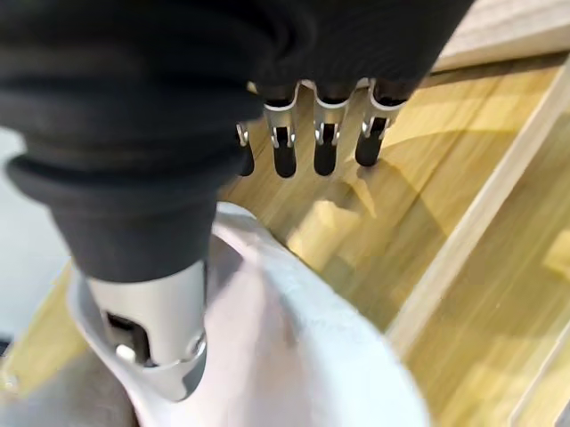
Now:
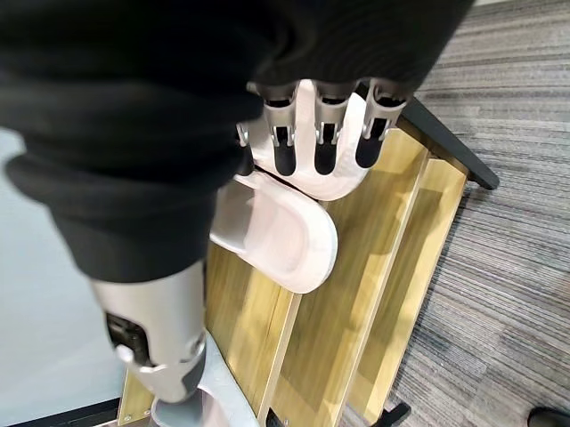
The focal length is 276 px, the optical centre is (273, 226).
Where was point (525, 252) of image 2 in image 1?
out of view
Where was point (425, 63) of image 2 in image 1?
on the gripper
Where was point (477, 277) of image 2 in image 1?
out of view
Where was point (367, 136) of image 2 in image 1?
on the gripper
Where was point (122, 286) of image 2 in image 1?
on the gripper
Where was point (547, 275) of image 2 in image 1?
out of view
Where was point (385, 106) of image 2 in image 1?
on the gripper
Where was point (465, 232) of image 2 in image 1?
out of view
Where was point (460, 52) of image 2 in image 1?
out of view
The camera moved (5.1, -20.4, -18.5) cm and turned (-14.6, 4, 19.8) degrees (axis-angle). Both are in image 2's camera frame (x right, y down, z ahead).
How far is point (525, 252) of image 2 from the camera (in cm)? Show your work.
Match in image 1: out of view, so can't triangulate
Estimated depth ≈ 48.8 cm
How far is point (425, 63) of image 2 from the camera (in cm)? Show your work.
Match in image 1: it moves with the camera, so can't triangulate
Estimated depth ≈ 6.8 cm
